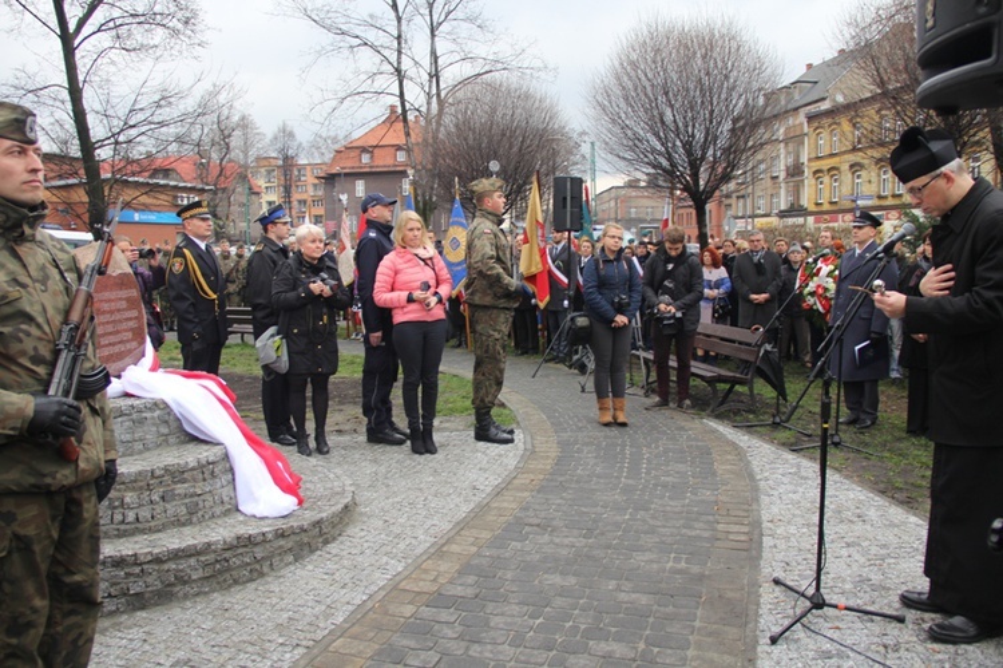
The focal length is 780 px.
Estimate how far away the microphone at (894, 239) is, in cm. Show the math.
Edge pixels: (879, 255), (913, 223)
Real span parallel to the image plane ~ 25.3 cm
Span in the image = sqrt((913 - 879)**2 + (255 - 223)**2) = 47 px
Depth = focal length * real span / span in the image = 780 * 25.3 / 47 = 419.9 cm
